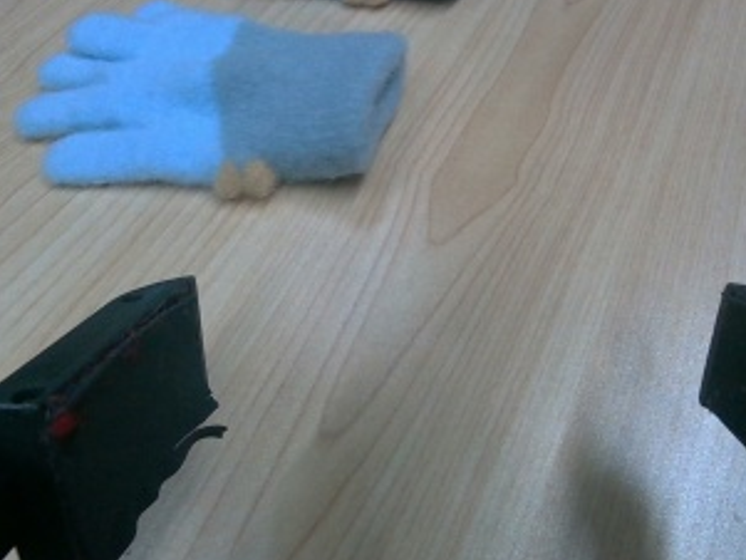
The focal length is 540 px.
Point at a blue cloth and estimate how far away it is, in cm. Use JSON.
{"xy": [187, 90], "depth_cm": 16.8}
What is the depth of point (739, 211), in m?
0.150
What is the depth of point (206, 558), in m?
0.107
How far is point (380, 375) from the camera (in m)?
0.128
